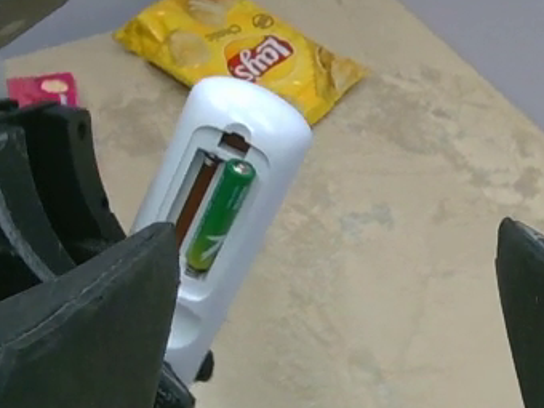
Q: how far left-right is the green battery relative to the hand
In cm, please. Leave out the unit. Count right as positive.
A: -3.3
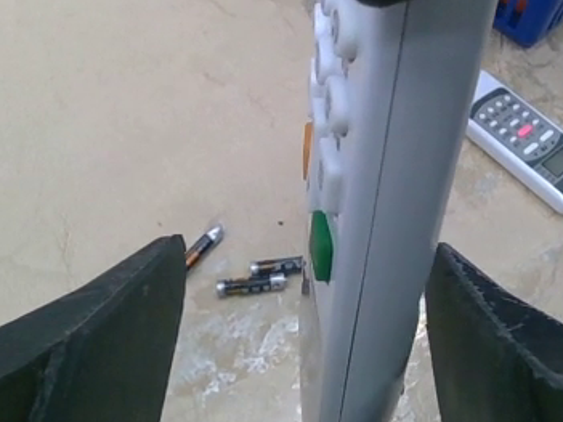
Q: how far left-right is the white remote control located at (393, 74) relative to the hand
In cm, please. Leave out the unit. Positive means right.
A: 1.5
